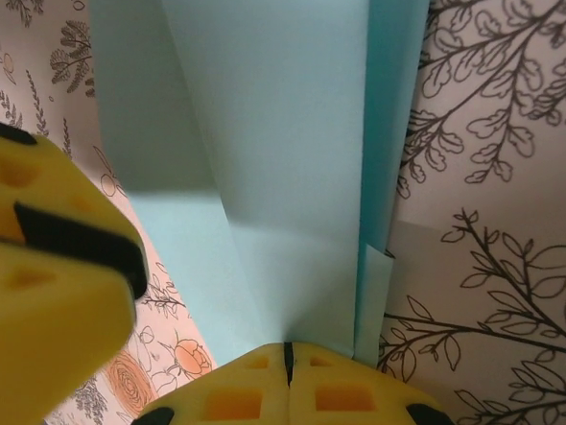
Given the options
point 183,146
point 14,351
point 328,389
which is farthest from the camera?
point 183,146

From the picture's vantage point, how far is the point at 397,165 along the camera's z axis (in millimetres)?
65

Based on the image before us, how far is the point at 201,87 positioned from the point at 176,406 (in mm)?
64

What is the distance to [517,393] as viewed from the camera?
6.3 centimetres

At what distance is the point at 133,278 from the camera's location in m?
0.073

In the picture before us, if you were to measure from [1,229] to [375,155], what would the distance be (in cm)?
6.5

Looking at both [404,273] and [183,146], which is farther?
[183,146]

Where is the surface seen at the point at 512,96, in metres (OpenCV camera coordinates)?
(0.033, -0.017, 0.053)

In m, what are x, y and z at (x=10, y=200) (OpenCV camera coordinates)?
(-0.045, -0.002, 0.062)

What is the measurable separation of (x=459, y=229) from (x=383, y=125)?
22 millimetres

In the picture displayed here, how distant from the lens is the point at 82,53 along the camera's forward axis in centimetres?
11.6

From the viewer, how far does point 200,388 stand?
0.225ft

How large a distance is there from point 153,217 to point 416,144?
8.0 centimetres

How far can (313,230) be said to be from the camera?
0.077 meters

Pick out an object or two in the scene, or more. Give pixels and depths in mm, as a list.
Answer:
- folded paper [282, 133]: 73 mm

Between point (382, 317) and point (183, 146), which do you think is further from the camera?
point (183, 146)

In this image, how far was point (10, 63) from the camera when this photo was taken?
148mm

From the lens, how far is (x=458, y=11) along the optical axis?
55 mm
